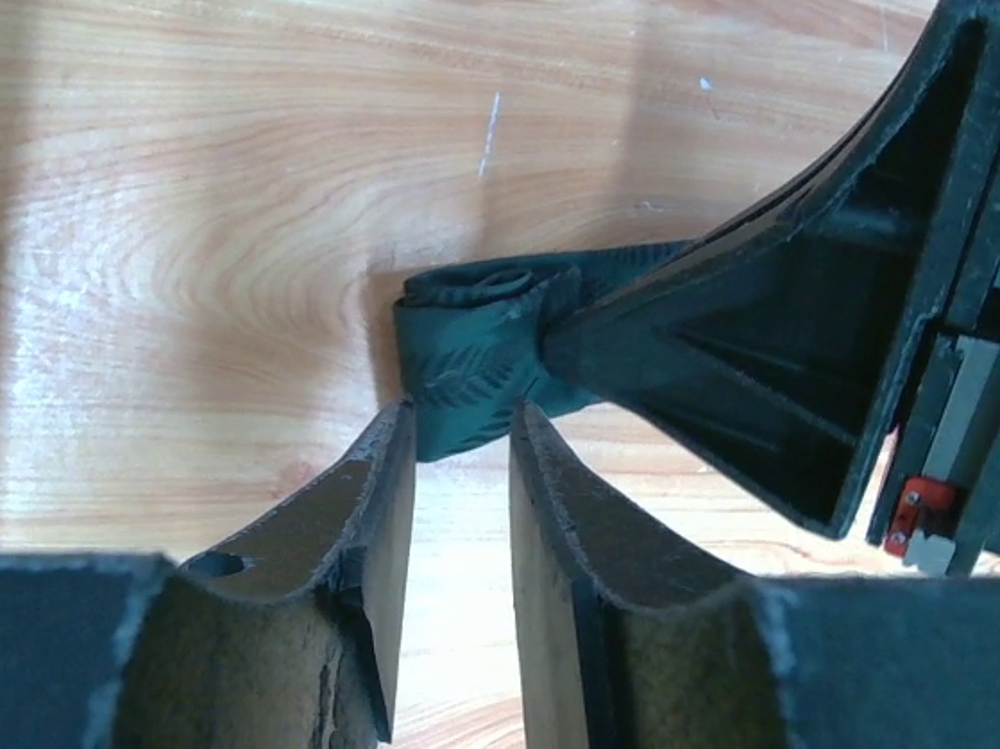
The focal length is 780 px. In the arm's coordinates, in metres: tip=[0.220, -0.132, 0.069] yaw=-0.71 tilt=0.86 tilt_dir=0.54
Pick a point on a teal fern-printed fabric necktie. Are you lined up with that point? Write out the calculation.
Teal fern-printed fabric necktie: pixel (474, 311)
Spot straight below the gripper: (383, 371)
Offset right in the picture ≈ 0.016 m
Offset up in the picture ≈ 0.018 m
Picture right, in the arm's axes = (cos(yaw), sin(yaw)) = (cos(-0.71), sin(-0.71)) = (0.758, -0.652)
Picture up, in the arm's axes = (-sin(yaw), cos(yaw)) = (0.652, 0.758)
Move = offset right × picture right + offset up × picture up = 0.016 × (0.758, -0.652) + 0.018 × (0.652, 0.758) = (0.024, 0.003) m
Target = tip + move = (0.220, -0.132) + (0.024, 0.003) = (0.244, -0.129) m
Length of the move = √(0.024² + 0.003²) = 0.024 m
Lined up (within 0.02 m)? 0.024 ≥ 0.02, so no
